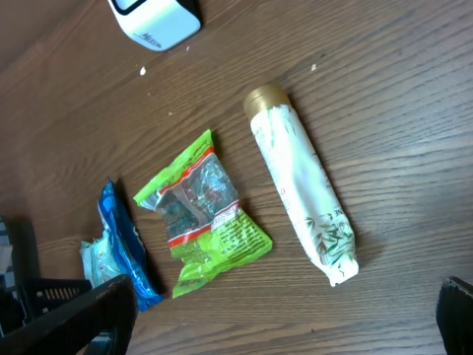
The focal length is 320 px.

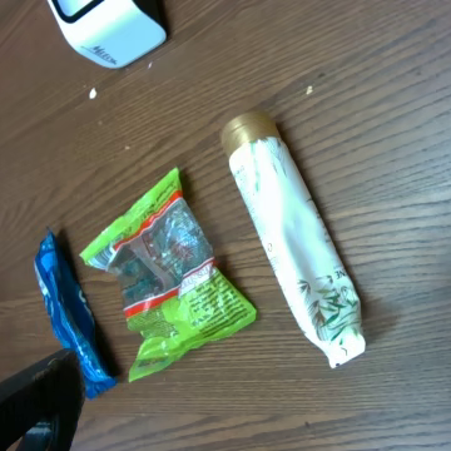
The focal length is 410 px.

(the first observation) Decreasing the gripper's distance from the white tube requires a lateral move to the right.
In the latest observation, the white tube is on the right.
